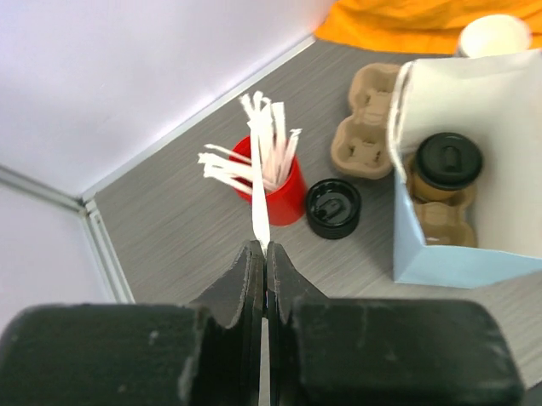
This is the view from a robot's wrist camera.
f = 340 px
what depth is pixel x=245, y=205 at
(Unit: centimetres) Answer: ~64.1 centimetres
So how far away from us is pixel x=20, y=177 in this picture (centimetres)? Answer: ~63.6 centimetres
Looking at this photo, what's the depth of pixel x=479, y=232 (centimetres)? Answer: ~47.9 centimetres
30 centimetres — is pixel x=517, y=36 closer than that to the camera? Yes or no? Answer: no
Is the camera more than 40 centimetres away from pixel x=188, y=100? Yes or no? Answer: yes
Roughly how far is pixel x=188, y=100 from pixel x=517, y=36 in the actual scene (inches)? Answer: ~23.1 inches
